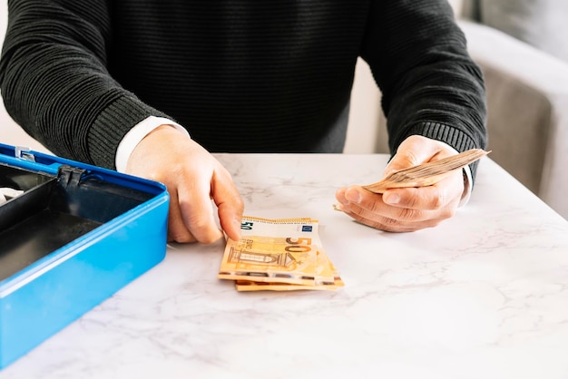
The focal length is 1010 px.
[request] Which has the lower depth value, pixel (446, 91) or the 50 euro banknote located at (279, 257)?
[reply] The 50 euro banknote located at (279, 257)
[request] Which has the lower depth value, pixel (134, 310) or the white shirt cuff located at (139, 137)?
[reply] Pixel (134, 310)
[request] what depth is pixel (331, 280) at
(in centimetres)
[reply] Around 79 cm
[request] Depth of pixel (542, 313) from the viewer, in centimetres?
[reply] Around 77 cm
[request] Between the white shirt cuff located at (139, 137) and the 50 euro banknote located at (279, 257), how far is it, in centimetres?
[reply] Around 17 cm
